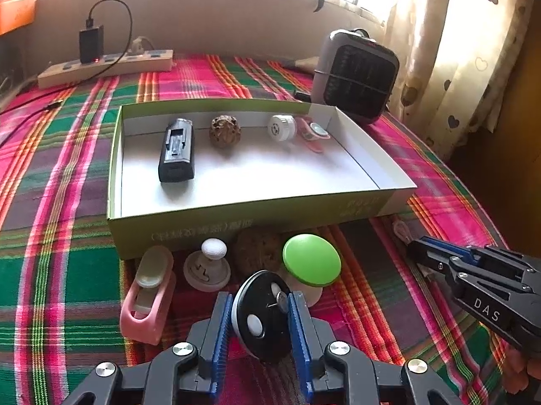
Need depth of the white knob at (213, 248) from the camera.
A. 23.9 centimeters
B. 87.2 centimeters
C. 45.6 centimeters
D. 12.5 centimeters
D
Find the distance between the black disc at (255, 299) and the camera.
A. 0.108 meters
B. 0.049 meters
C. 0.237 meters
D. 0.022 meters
A
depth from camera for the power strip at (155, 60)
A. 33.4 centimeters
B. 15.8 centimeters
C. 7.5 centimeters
A
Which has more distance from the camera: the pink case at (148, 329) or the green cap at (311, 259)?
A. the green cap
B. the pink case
A
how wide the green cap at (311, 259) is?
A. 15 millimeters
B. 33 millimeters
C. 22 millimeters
B
